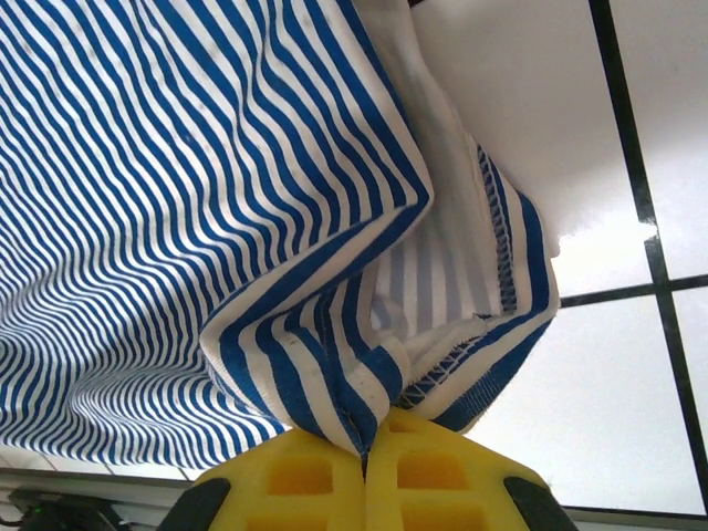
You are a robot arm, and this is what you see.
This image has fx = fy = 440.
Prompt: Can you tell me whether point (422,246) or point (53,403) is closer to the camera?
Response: Point (422,246) is nearer.

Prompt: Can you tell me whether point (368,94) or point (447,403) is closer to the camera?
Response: Point (447,403) is nearer.

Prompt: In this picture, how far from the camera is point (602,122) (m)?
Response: 0.112 metres, roughly.

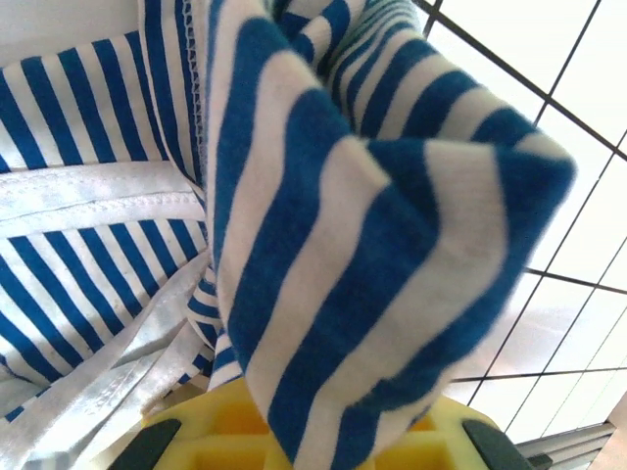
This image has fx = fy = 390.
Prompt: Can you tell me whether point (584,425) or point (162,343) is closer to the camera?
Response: Point (162,343) is nearer.

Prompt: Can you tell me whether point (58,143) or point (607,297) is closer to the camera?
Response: Point (58,143) is nearer.

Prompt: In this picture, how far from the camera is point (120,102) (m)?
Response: 0.122 metres, roughly.

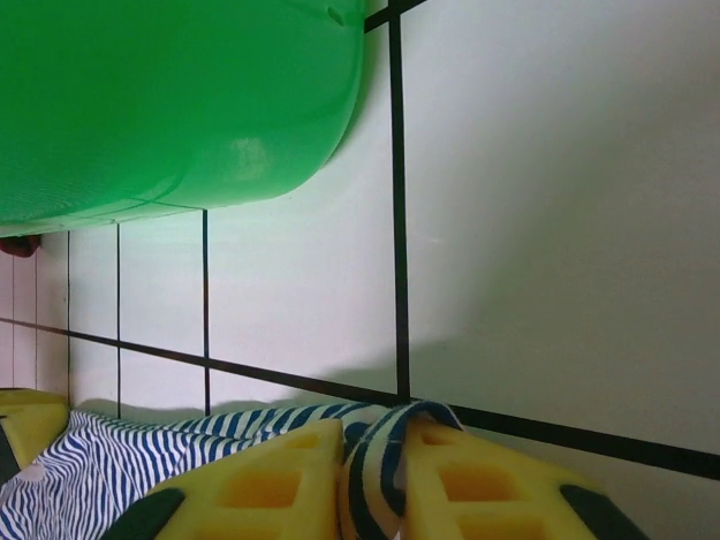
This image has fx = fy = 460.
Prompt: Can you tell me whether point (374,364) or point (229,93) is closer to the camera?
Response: Point (229,93) is nearer.

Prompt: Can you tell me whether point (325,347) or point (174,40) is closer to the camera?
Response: Point (174,40) is nearer.

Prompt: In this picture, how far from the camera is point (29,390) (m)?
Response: 0.317 metres, roughly.

